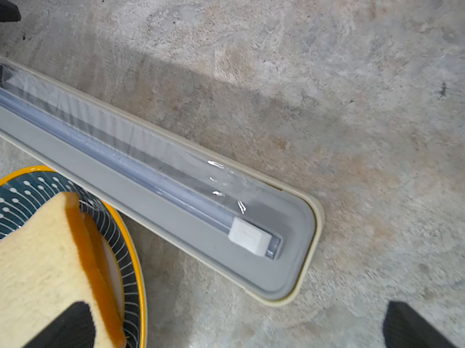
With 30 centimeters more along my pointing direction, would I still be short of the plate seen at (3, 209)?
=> no
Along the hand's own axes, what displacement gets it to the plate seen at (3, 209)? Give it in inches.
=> It's 8.3 inches left, 3.1 inches down and 5.9 inches forward in the gripper's frame.
